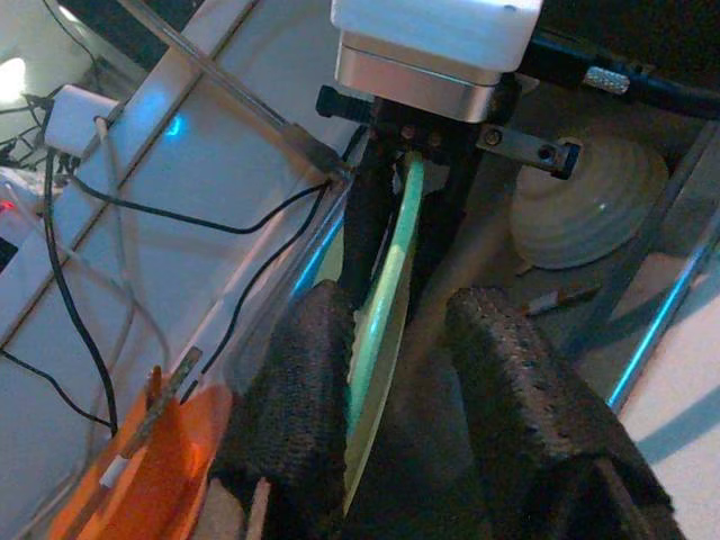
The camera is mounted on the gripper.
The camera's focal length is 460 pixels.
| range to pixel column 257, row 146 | 0.534 m |
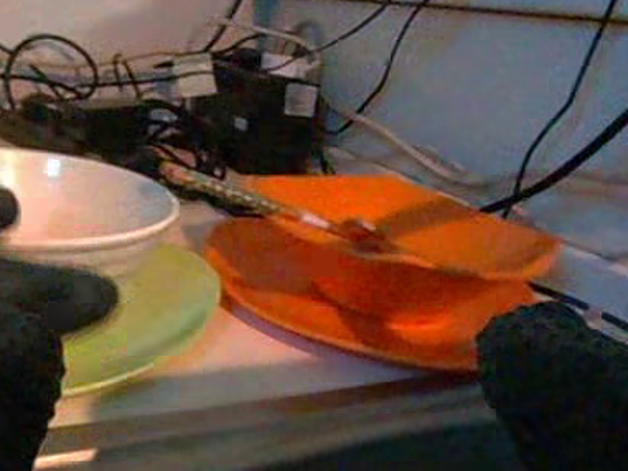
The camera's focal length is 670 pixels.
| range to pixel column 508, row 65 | 0.552 m |
